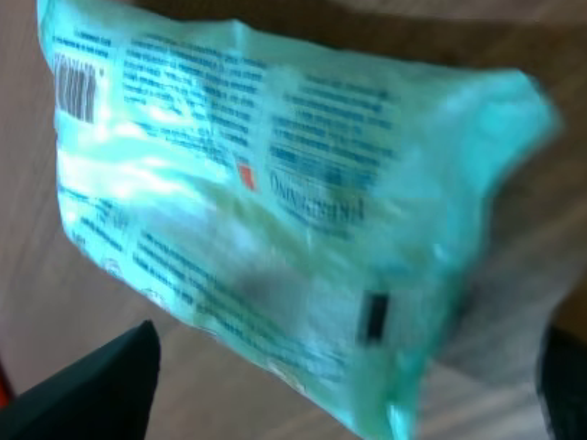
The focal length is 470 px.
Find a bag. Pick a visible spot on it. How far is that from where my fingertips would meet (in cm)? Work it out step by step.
Where the fingertips would meet: pixel (349, 350), depth ≈ 9.5 cm
Bag: pixel (283, 165), depth ≈ 8.2 cm
Ahead = object depth - fingertip depth = 8.2 - 9.5 = -1.3 cm
Right of the fingertips ≈ -1.2 cm
Down from the fingertips ≈ -3.7 cm
Straight-line distance = √(ahead² + right² + down²) = √((-1.3)² + (-1.2)² + (-3.7)²) = 4.1 cm
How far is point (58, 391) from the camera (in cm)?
6.6
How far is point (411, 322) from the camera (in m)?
0.082
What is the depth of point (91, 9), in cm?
10.9
